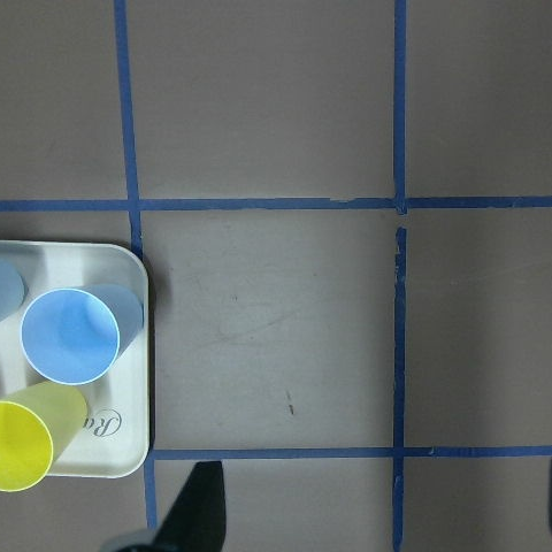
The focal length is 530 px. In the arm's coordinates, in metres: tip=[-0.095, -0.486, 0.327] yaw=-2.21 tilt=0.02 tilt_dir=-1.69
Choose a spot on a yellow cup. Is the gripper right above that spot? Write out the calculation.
Yellow cup: at (23, 430)
Going straight down, the gripper lands at: (352, 303)
Offset right in the picture ≈ -0.294 m
Offset up in the picture ≈ -0.102 m
Picture right, in the arm's axes = (cos(yaw), sin(yaw)) = (cos(-2.21), sin(-2.21)) = (-0.597, -0.803)
Picture up, in the arm's axes = (-sin(yaw), cos(yaw)) = (0.803, -0.597)
Move = offset right * picture right + offset up * picture up = -0.294 * (-0.597, -0.803) + (-0.102) * (0.803, -0.597) = (0.094, 0.297) m
Target = tip + move = (-0.095, -0.486) + (0.094, 0.297) = (-0.001, -0.189) m
Length of the move = sqrt(0.094^2 + 0.297^2) = 0.312 m
Lined up (within 0.02 m)? 0.312 >= 0.02, so no
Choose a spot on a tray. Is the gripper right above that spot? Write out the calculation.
Tray: at (110, 447)
Going straight down, the gripper lands at: (352, 303)
Offset right in the picture ≈ -0.233 m
Offset up in the picture ≈ -0.134 m
Picture right, in the arm's axes = (cos(yaw), sin(yaw)) = (cos(-2.21), sin(-2.21)) = (-0.597, -0.803)
Picture up, in the arm's axes = (-sin(yaw), cos(yaw)) = (0.803, -0.597)
Move = offset right * picture right + offset up * picture up = -0.233 * (-0.597, -0.803) + (-0.134) * (0.803, -0.597) = (0.031, 0.267) m
Target = tip + move = (-0.095, -0.486) + (0.031, 0.267) = (-0.064, -0.219) m
Length of the move = sqrt(0.031^2 + 0.267^2) = 0.269 m
Lined up (within 0.02 m)? 0.269 >= 0.02, so no
